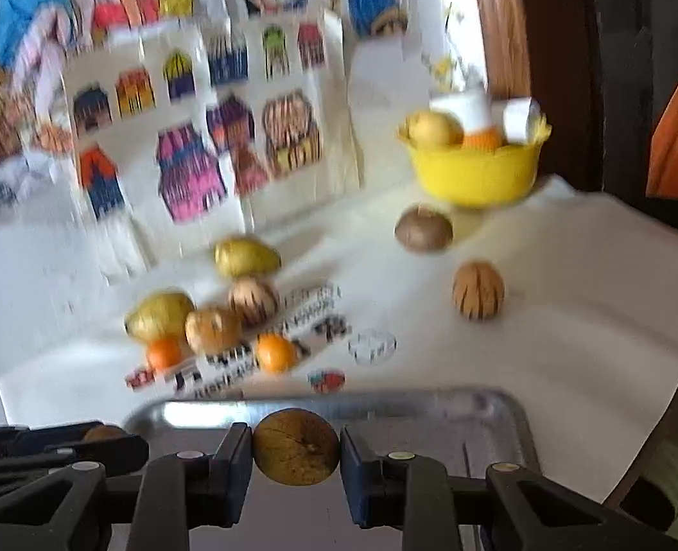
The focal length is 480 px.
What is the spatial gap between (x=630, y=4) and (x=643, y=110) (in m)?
0.199

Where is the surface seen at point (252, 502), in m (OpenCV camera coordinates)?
(-0.056, 0.150, 0.291)

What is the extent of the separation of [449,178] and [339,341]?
0.275 meters

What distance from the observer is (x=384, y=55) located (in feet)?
2.075

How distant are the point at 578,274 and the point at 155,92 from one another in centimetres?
48.7

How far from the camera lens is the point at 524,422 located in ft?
0.986

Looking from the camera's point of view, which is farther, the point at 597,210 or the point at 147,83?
the point at 597,210

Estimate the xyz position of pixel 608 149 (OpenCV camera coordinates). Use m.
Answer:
(0.507, -0.245, 0.779)

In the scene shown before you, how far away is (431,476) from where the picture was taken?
88 millimetres

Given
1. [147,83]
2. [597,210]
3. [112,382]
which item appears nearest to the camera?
[112,382]

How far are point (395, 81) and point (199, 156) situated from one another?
31.3 cm

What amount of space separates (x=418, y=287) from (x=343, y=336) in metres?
0.102

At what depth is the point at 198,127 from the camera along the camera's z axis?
51.1 centimetres

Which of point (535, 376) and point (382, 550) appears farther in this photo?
point (535, 376)

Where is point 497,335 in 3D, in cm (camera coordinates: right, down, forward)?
(14.0, 5.0, 40.4)

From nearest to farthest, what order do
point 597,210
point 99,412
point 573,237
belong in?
point 99,412 → point 573,237 → point 597,210

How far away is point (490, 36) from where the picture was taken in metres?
0.626

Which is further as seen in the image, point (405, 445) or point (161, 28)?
point (161, 28)

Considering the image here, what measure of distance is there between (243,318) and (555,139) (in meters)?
0.570

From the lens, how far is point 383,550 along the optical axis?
249mm

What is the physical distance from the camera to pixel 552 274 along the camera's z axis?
1.538 ft

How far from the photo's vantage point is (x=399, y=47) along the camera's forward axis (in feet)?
2.106

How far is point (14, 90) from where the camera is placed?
37.8 cm
